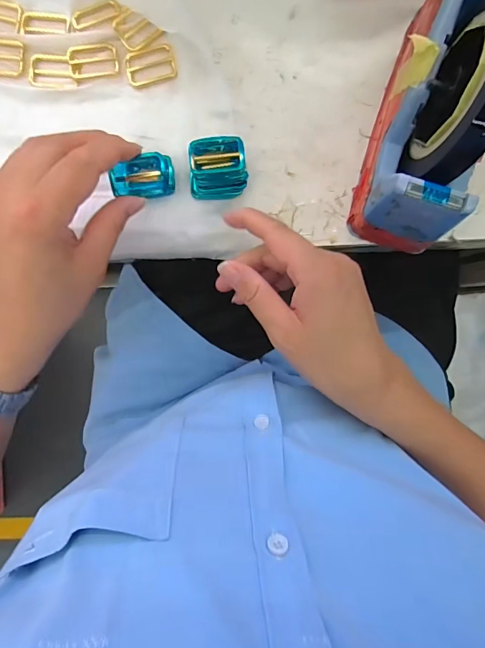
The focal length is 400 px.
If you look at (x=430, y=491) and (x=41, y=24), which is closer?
(x=430, y=491)

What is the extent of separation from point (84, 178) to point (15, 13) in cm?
24.1

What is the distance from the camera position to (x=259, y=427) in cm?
27.9

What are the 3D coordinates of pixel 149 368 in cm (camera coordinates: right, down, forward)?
(-9.5, 4.5, 40.5)

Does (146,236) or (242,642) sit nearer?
(242,642)

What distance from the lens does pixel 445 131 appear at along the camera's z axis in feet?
0.850

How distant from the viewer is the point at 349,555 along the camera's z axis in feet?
0.687

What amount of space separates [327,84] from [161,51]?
0.493 ft

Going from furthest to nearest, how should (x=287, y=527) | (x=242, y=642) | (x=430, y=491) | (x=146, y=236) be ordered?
(x=146, y=236), (x=430, y=491), (x=287, y=527), (x=242, y=642)

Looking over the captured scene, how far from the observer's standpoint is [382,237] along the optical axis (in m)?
0.342

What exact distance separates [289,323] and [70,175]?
16.7 cm

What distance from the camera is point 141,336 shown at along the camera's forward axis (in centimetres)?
41.3

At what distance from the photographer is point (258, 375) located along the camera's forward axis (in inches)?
12.63

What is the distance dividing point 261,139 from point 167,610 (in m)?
0.345

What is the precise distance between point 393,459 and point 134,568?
0.609 ft

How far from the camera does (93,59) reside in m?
0.355

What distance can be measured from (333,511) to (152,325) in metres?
0.253

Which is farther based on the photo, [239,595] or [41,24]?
[41,24]

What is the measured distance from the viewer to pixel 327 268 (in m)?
0.256

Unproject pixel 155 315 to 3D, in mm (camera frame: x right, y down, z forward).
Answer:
(-90, -9, 409)

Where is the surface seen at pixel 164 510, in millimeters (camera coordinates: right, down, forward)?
(-40, 96, 206)

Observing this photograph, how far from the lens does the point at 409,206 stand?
278mm

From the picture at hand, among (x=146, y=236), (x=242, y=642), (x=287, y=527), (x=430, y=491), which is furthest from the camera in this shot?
(x=146, y=236)
